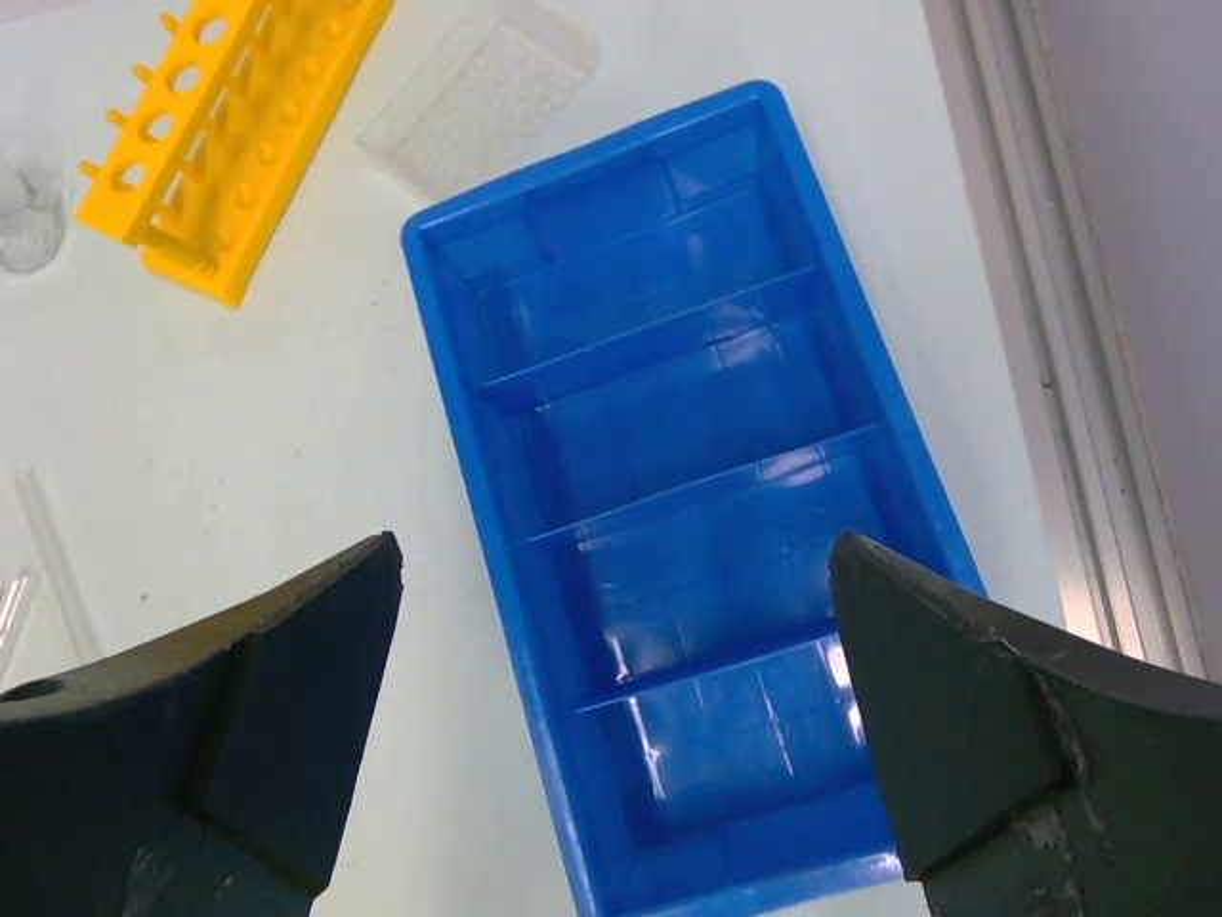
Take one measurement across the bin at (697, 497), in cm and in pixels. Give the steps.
Real size ≈ 19.4 cm
Edge pixels: (490, 568), (928, 453)
Apparent size = sqrt((928 - 490)^2 + (568 - 453)^2) = 453 px
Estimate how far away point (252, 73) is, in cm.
44.4
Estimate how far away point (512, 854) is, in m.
0.39
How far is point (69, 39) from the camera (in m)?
0.55
